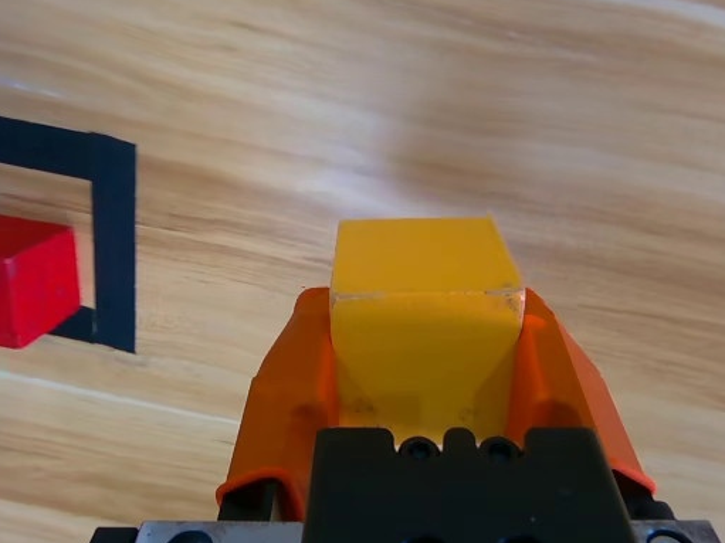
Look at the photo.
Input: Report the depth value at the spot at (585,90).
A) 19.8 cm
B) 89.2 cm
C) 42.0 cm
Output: A
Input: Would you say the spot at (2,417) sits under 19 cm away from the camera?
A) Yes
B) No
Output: B
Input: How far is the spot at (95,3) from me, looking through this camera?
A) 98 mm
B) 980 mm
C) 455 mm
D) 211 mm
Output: D
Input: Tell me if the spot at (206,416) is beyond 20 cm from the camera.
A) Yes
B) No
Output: A
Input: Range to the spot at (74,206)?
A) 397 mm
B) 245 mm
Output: B
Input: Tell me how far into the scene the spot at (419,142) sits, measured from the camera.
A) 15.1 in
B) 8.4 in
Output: B
